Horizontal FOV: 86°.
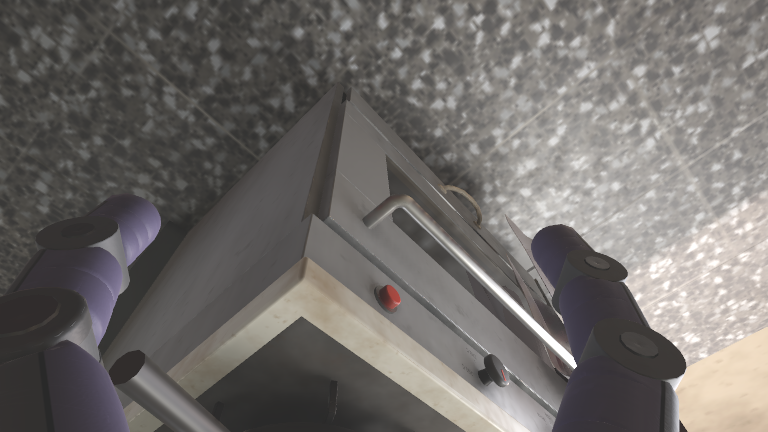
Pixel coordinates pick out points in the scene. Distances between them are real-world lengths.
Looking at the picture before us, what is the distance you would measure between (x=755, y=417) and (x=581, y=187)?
1516mm

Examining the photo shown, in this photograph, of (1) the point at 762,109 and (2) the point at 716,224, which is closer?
(1) the point at 762,109

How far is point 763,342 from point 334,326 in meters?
1.94

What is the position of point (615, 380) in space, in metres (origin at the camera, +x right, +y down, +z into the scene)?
(0.043, 0.030, 0.076)

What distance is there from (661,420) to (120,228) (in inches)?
5.07

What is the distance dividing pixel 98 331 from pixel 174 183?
1172mm

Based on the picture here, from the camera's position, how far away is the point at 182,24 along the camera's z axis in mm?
942

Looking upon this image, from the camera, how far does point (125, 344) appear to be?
65.8 centimetres

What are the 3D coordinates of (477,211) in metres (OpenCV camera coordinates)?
(0.227, -0.011, 1.012)

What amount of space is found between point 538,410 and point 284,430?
14.46 inches

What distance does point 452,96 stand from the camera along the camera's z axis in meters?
1.05

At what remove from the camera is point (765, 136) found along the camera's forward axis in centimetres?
113.3

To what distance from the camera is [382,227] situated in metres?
0.50

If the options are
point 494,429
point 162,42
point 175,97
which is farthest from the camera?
point 175,97

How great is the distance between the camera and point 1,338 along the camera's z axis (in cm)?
7.0

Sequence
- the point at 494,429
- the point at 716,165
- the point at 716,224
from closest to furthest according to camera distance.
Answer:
the point at 494,429 → the point at 716,165 → the point at 716,224

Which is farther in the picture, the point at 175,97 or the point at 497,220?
the point at 497,220

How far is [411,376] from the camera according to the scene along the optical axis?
0.35 m

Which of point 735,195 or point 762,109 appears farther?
point 735,195

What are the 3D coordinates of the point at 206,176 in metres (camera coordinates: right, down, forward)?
(-0.482, -0.107, 1.129)

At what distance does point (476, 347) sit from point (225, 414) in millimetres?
290

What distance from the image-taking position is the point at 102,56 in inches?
38.15

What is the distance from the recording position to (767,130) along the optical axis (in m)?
1.12
